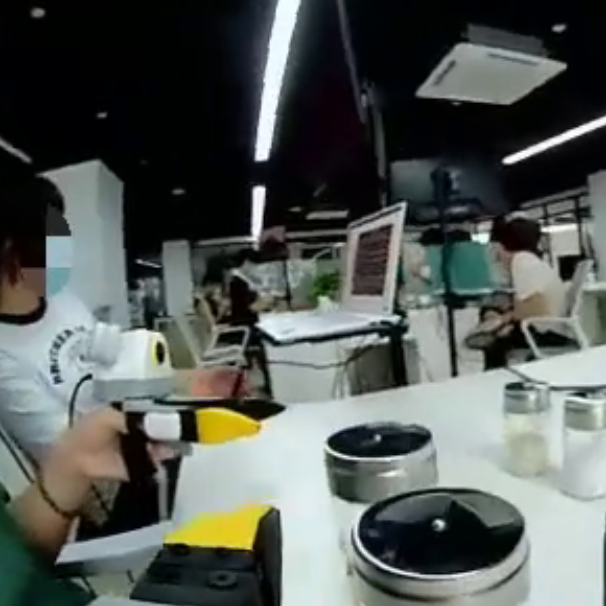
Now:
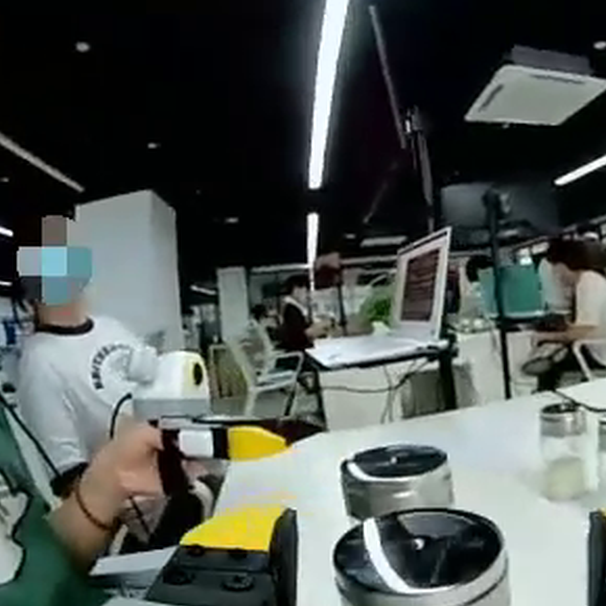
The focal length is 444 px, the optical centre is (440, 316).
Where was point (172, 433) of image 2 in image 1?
[137, 416]
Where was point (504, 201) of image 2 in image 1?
[454, 178]
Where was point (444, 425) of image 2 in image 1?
[402, 400]
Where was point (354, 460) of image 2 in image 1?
[331, 439]
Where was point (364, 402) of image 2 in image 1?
[313, 377]
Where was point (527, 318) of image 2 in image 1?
[474, 295]
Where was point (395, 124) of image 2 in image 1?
[354, 97]
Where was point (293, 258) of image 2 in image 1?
[238, 231]
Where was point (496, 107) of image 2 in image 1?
[448, 84]
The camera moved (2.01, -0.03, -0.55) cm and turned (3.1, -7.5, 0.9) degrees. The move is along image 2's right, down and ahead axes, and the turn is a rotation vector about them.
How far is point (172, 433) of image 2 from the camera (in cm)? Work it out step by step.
In image 1: (137, 416)
Lens distortion: too large to triangulate
Estimated depth: about 33.6 cm
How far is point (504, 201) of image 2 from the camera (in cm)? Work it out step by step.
In image 1: (454, 178)
Lens distortion: small
Without the rotation = (454, 178) rotated by (-3.1, 7.5, -0.9) degrees = (510, 202)
Disparity in x = 510 - 504 = 6 px, too small to triangulate
Estimated depth: about 220.7 cm
